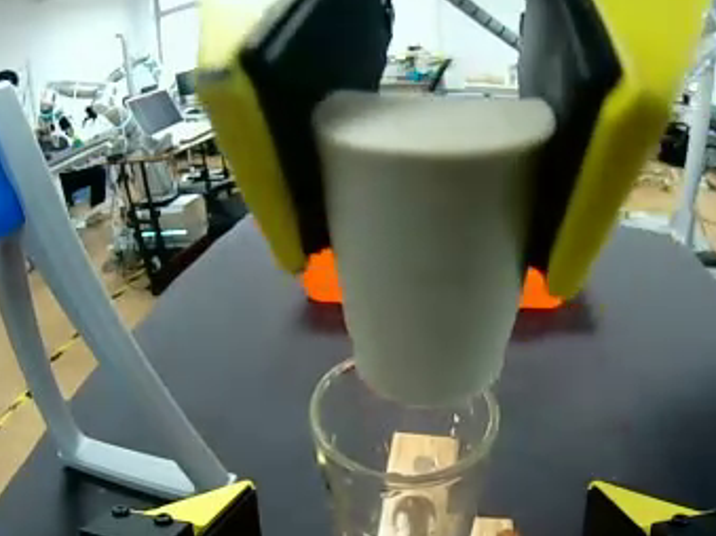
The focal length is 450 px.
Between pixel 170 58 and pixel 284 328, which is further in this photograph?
pixel 170 58

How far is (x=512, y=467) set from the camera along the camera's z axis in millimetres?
262

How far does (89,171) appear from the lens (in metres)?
3.41

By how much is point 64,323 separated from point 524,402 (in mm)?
2413

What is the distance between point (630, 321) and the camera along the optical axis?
0.39 m

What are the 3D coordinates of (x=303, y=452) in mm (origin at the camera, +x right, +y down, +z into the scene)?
(-41, 128, 294)

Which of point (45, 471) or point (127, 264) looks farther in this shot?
point (127, 264)

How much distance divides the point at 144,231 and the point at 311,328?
2.34m

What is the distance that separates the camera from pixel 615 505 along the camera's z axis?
0.241 feet

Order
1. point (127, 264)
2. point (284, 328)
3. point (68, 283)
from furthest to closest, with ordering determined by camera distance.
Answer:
point (127, 264) > point (284, 328) > point (68, 283)

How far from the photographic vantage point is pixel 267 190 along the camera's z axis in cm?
7.3

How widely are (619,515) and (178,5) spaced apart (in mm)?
6774

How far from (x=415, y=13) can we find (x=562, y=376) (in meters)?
5.07

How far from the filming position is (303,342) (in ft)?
1.34

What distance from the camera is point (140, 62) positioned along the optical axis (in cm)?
278.1

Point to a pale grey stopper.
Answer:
(429, 250)

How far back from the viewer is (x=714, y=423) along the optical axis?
25.7 cm

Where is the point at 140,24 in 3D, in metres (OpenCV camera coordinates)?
(-3.188, -3.545, 5.186)
